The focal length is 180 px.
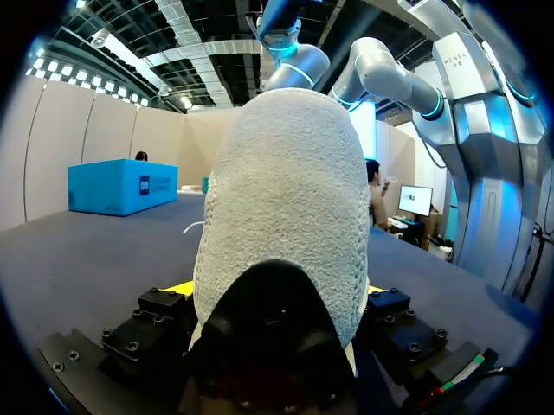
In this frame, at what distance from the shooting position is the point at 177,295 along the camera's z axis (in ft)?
0.240

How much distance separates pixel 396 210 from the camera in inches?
90.86

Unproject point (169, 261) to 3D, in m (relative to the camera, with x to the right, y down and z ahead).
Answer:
(-0.123, 0.057, 0.181)

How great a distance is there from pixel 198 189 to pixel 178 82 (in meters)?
4.667

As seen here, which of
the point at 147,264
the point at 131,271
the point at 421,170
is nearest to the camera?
the point at 131,271

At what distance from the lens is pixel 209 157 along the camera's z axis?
2.404 metres

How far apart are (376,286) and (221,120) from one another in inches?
106.24

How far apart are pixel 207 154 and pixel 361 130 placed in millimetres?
2013

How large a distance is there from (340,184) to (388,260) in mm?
236

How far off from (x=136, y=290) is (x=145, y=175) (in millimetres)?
431

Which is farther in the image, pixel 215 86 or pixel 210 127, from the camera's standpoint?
pixel 215 86

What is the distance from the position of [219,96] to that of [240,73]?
949 mm

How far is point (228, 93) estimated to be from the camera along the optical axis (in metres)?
4.514

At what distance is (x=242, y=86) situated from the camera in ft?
15.770

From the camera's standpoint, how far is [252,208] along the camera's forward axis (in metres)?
0.058

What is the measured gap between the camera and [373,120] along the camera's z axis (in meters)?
1.495

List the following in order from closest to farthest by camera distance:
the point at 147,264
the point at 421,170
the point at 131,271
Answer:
the point at 131,271, the point at 147,264, the point at 421,170

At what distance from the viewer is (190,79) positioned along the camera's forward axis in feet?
12.525

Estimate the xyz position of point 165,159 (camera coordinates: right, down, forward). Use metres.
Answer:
(-1.600, -0.767, 2.255)

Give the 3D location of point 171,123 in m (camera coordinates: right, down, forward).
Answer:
(-1.532, -1.315, 2.166)

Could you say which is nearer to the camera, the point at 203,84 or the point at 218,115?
the point at 218,115

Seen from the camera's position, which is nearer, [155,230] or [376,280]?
[376,280]

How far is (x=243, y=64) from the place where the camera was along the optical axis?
385.4 centimetres
